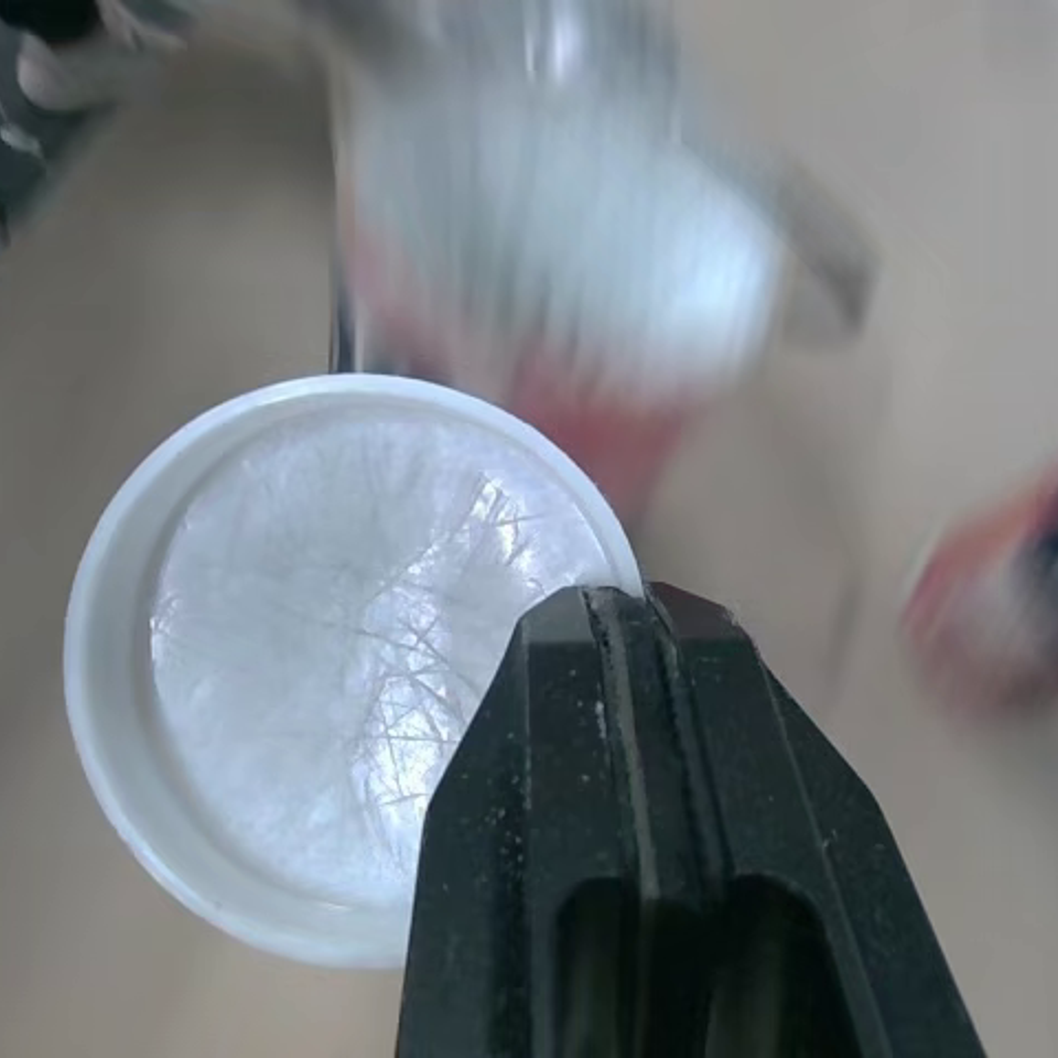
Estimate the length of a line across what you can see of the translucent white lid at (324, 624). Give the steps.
True span ≈ 6.7 cm
Edge pixels: (158, 885), (470, 397)
Span in the image = √((470 - 158)² + (885 - 397)²) = 579 px
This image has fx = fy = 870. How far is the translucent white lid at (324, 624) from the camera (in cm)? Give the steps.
Distance from the camera = focal length × true span / span in the image = 870 × 6.7 / 579 = 10.1 cm
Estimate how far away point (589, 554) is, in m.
0.10
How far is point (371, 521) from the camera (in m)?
0.11
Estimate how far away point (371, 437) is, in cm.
10.7
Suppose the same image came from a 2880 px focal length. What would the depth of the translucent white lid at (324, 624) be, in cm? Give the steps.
Distance from the camera = focal length × true span / span in the image = 2880 × 6.7 / 579 = 33.3 cm
